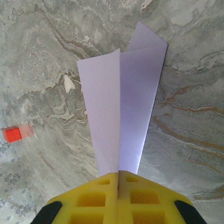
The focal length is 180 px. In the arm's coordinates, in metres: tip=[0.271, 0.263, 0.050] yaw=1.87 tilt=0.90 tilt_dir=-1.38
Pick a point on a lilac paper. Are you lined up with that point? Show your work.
Lilac paper: at (120, 103)
Going straight down, the gripper lands at: (160, 156)
Offset right in the picture ≈ -0.023 m
Offset up in the picture ≈ 0.032 m
Picture right, in the arm's axes = (cos(yaw), sin(yaw)) = (cos(1.87), sin(1.87)) = (-0.295, 0.956)
Picture up, in the arm's axes = (-sin(yaw), cos(yaw)) = (-0.956, -0.295)
Move = offset right · picture right + offset up · picture up = -0.023 · (-0.295, 0.956) + 0.032 · (-0.956, -0.295) = (-0.024, -0.031) m
New position = tip + move = (0.271, 0.263) + (-0.024, -0.031) = (0.247, 0.232) m
Distance to move = √((-0.024)² + (-0.031)²) = 0.039 m
Lined up (within 0.02 m)? 0.039 ≥ 0.02, so no
